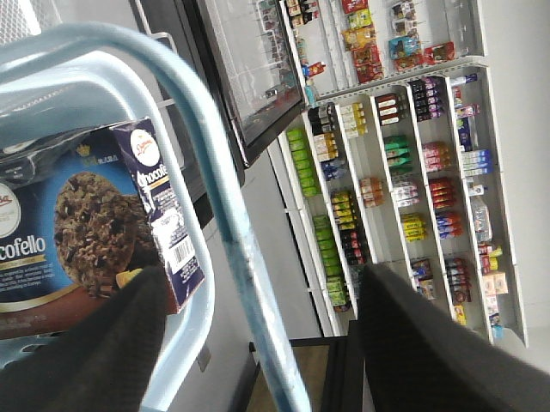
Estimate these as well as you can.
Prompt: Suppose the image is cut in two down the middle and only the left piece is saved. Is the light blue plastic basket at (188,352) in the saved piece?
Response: Yes

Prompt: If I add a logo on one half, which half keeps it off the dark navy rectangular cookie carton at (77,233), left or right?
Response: Right

